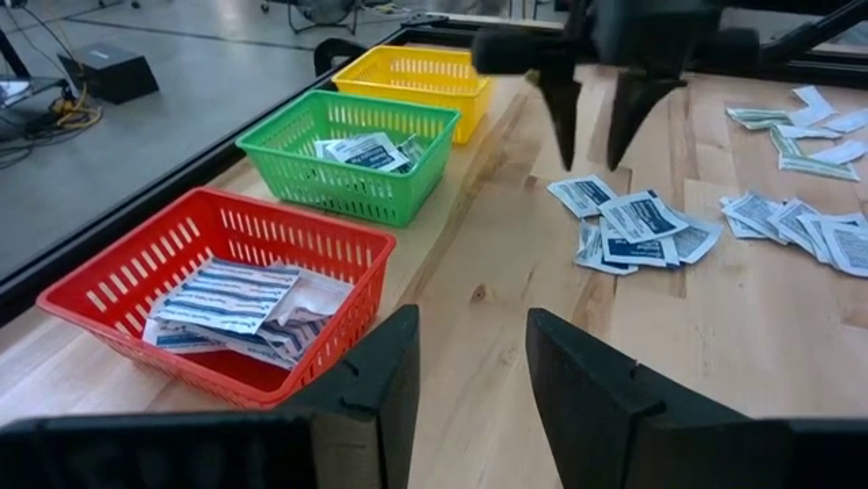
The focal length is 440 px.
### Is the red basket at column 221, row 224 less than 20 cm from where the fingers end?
Nope.

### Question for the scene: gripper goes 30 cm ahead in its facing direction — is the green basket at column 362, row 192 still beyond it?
Nope.

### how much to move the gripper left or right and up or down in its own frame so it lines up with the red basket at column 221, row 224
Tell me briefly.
Go 15.7 cm to the left and 3.1 cm down.

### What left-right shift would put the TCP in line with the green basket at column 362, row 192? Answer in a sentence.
The sideways correction needed to align the end effector with the green basket at column 362, row 192 is 6.7 cm to the left.

